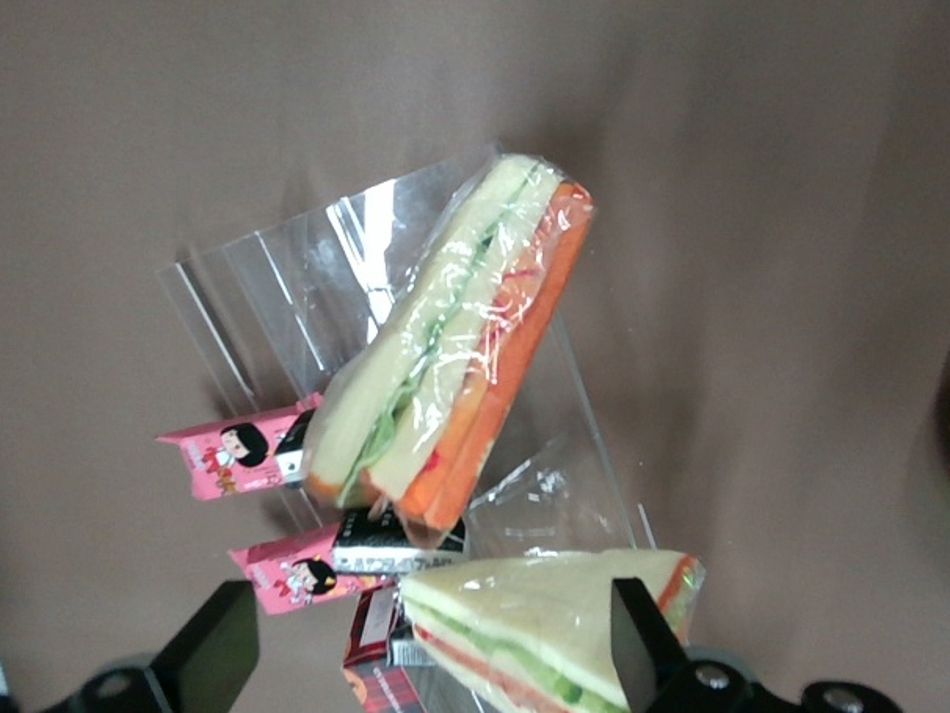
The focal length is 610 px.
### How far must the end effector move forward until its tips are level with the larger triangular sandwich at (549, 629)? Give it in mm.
88 mm

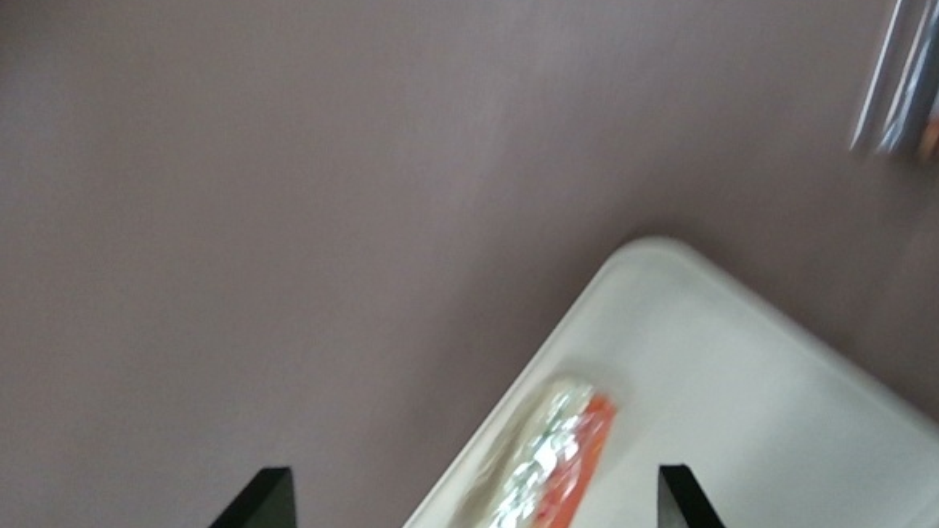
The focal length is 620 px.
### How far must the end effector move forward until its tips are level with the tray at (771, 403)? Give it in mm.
201 mm

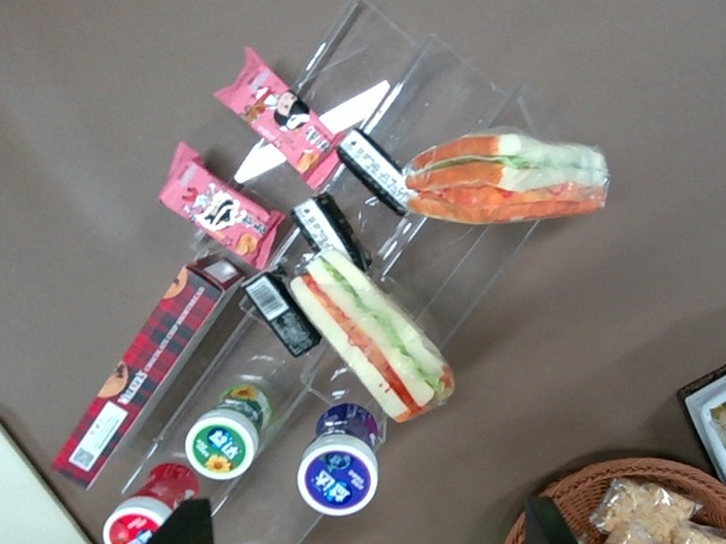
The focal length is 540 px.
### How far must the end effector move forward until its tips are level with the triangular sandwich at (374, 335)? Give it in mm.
208 mm

